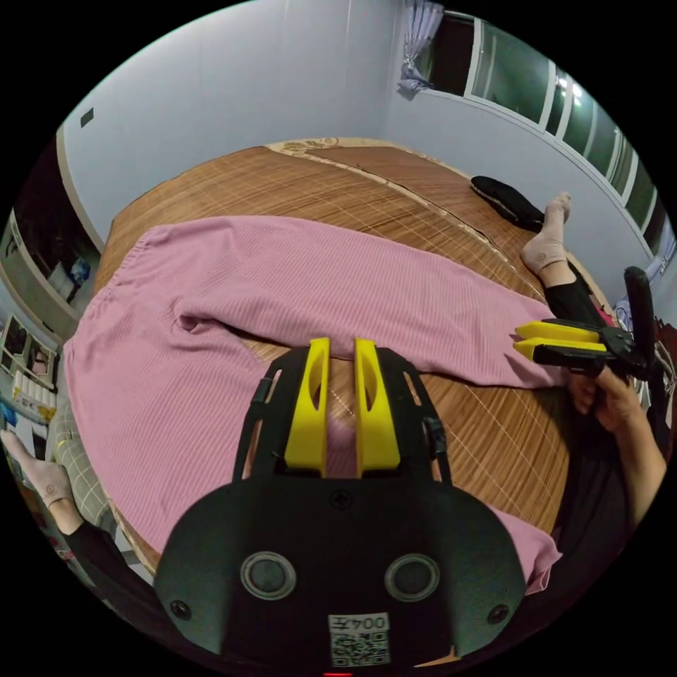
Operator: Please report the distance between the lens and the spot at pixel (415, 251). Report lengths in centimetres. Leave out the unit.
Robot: 31.6
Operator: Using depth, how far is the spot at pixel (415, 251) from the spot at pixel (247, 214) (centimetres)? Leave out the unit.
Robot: 36.5
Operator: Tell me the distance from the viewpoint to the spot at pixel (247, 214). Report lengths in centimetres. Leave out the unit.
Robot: 35.5
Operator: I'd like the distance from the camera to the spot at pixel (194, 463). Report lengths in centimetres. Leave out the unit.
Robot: 15.0
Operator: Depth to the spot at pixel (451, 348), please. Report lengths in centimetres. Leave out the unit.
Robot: 23.4
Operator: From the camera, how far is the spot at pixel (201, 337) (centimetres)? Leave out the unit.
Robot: 20.1
